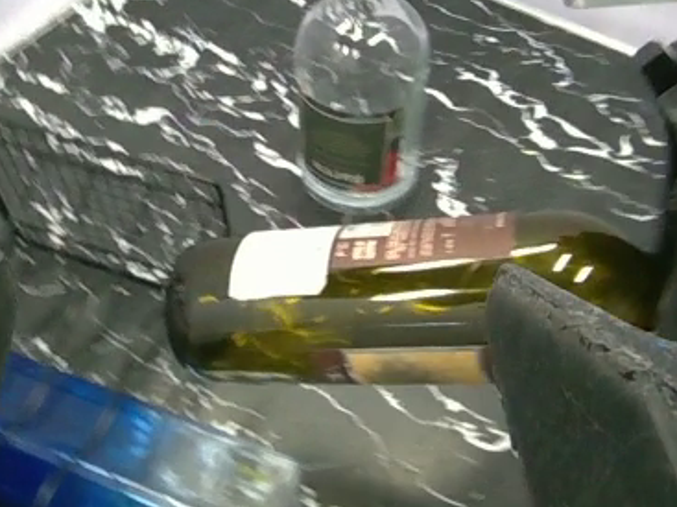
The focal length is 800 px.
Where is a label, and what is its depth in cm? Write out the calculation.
Position in the image: (349, 142)
Edges: (304, 142), (399, 148)
Size in pixels = √((399 - 304)² + (148 - 142)²) = 95 px
True size ≈ 6.8 cm
Distance from the camera = focal length × true size / size in pixels = 800 × 6.8 / 95 = 57.3 cm
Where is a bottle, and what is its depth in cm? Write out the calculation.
Position in the image: (360, 47)
Edges: (294, 54), (428, 54)
Size in pixels = 428 - 294 = 134 px
True size ≈ 8.9 cm
Distance from the camera = focal length × true size / size in pixels = 800 × 8.9 / 134 = 53.1 cm
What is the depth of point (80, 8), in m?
0.814
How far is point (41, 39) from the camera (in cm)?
78.5
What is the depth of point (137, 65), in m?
0.749
